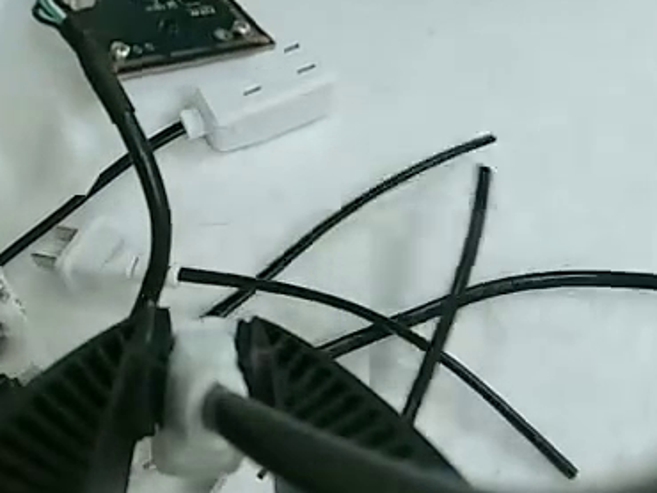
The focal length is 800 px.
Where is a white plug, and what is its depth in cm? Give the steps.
Position in the image: (284, 93)
Opposite edges: (185, 129), (326, 71)
Size in the image = √((326 − 185)² + (129 − 71)²) = 152 px
True size ≈ 5.5 cm
Depth = focal length × true size / size in the image = 800 × 5.5 / 152 = 28.9 cm
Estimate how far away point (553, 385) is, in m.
0.240
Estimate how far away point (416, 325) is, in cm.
25.1
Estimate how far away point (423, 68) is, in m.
0.318
